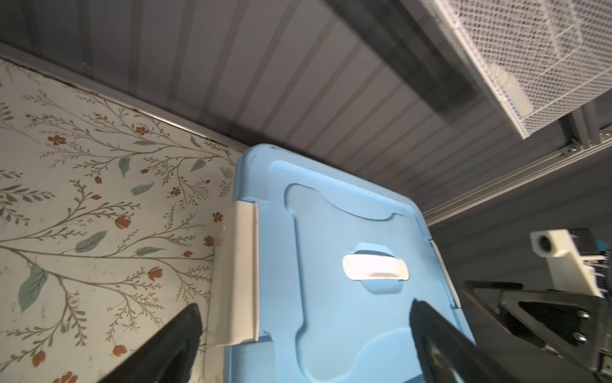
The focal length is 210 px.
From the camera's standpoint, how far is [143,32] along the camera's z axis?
0.308 m

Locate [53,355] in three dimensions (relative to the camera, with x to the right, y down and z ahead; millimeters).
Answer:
(-233, 140, 197)

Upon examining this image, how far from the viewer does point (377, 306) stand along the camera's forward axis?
0.718ft

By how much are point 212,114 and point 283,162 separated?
11.00 inches

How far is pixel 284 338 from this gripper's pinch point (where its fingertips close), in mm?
73

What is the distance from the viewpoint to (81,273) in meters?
0.230

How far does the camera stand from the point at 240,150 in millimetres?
450

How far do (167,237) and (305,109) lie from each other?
1.030ft

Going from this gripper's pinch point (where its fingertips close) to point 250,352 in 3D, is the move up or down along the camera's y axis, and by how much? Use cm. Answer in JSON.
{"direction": "down", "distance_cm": 4.2}

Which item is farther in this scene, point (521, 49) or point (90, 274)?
point (521, 49)

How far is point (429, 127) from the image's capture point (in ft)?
1.596

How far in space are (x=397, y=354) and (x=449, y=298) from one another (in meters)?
0.156

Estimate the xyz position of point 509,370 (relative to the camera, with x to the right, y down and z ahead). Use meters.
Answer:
(0.539, 0.442, 0.568)

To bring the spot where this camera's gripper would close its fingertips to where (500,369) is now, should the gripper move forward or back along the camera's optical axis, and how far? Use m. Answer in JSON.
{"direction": "back", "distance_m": 0.034}

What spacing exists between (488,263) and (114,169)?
0.931 m

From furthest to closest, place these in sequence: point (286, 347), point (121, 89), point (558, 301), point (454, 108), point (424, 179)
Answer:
point (424, 179), point (454, 108), point (121, 89), point (558, 301), point (286, 347)

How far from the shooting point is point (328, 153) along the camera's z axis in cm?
53.4

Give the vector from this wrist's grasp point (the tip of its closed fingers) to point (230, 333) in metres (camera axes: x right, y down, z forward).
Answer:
(-0.046, 0.031, 0.039)

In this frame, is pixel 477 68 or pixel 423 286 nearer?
pixel 477 68

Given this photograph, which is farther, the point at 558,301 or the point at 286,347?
the point at 558,301

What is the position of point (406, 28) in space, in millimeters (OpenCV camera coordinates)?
(152, -231, 326)

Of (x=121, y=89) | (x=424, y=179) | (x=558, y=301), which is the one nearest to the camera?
(x=558, y=301)

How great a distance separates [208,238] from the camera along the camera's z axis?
0.323 metres

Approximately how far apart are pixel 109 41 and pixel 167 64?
7.3cm

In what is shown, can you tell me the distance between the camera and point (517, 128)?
32.1 centimetres

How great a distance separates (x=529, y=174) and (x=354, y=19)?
0.677 m

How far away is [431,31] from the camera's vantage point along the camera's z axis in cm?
33.2
